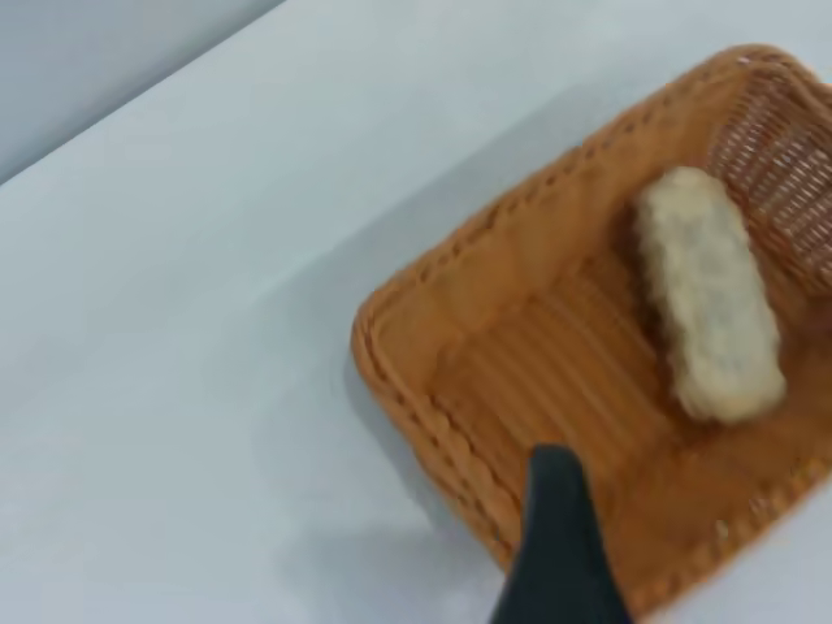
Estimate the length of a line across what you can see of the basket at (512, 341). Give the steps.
Physical size ≈ 20.5 cm
Opposite edges: (549, 165), (784, 509)
Apparent size = √((784 − 549)² + (509 − 165)²) = 417 px
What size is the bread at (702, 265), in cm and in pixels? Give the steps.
Physical size ≈ 15.2 cm
Opposite edges: (678, 168), (741, 420)
Apparent size = √((741 − 678)² + (420 − 168)²) = 260 px
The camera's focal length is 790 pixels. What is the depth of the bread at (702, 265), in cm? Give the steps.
Depth = focal length × physical size ÷ apparent size = 790 × 15.2 ÷ 260 = 46.2 cm
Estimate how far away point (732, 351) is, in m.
0.440
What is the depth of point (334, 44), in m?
0.543
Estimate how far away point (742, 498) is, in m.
0.394
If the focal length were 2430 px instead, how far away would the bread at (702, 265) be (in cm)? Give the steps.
Depth = focal length × physical size ÷ apparent size = 2430 × 15.2 ÷ 260 = 142.1 cm
